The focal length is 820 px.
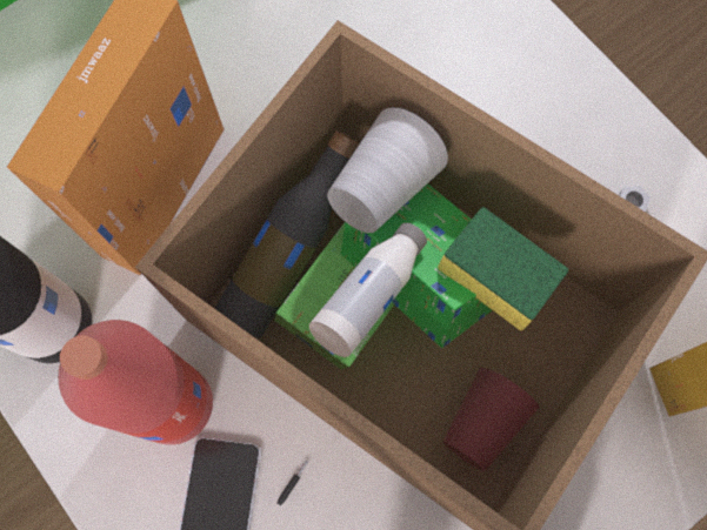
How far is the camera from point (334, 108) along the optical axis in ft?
2.942

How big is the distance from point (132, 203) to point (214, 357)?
0.646 feet

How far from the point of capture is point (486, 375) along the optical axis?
84.3 cm

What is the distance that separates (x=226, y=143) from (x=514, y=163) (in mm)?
371

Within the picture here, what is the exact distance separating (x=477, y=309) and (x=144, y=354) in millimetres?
321

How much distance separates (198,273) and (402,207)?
217 mm

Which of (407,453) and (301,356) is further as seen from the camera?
(301,356)

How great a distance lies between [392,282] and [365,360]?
195mm

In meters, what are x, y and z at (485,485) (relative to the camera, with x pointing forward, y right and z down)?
(0.870, 0.139, 0.233)

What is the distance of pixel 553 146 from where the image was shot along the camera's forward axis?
98.0cm

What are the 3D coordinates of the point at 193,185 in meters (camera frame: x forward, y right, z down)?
(0.969, -0.189, -0.094)

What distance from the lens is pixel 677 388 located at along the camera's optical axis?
0.849m

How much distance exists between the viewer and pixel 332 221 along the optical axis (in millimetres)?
952

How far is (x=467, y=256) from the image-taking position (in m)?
0.749

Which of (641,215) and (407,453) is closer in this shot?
(407,453)

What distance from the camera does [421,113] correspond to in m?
0.810

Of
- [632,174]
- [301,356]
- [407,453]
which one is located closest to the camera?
[407,453]

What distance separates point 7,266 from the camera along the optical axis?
2.298 feet

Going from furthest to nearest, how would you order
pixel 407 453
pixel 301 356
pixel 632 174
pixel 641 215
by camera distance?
pixel 632 174
pixel 301 356
pixel 641 215
pixel 407 453

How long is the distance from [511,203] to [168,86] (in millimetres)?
365

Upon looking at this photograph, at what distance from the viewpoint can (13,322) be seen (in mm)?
750

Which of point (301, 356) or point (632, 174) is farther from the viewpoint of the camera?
point (632, 174)

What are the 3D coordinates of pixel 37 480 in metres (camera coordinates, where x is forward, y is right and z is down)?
(1.643, -0.631, 0.429)
